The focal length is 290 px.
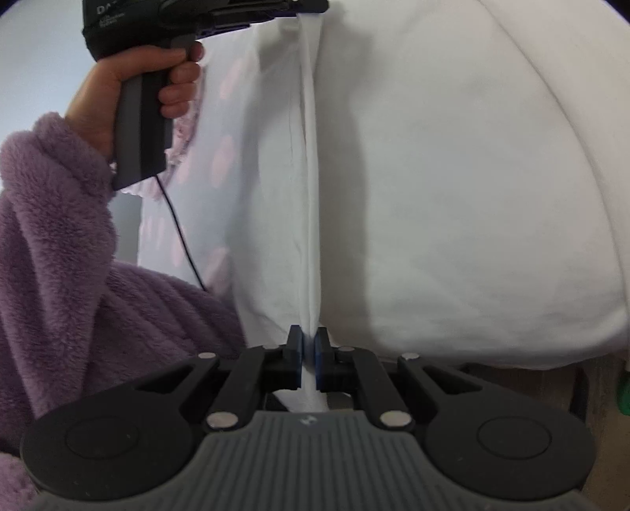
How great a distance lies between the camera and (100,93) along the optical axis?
130 mm

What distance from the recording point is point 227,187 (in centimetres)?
29.6

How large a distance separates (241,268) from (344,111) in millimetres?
154

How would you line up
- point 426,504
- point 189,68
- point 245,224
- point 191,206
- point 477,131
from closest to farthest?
point 426,504, point 477,131, point 189,68, point 245,224, point 191,206

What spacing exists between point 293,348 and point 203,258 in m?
0.263

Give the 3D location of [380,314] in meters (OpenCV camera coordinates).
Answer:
(0.035, 0.025, 0.146)

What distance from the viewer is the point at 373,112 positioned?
0.499ft

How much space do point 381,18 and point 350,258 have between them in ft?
0.561

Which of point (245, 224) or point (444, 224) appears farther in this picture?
point (245, 224)

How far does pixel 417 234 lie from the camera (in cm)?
13.3

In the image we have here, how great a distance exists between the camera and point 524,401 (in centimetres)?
5.4

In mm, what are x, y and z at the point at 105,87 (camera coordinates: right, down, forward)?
(-135, -117, 131)

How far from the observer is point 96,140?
0.146 meters

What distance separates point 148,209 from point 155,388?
2.540ft

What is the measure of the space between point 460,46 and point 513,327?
0.140m

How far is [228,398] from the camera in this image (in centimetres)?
6.3

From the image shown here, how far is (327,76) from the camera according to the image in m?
0.177

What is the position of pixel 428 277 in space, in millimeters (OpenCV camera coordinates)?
(53, 5, 127)

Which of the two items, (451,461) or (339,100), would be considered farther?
(339,100)

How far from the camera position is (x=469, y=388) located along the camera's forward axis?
0.067 m

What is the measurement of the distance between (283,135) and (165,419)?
0.668 ft

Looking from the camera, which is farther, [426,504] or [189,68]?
[189,68]

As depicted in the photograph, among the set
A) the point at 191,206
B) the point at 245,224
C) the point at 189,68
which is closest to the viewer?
the point at 189,68
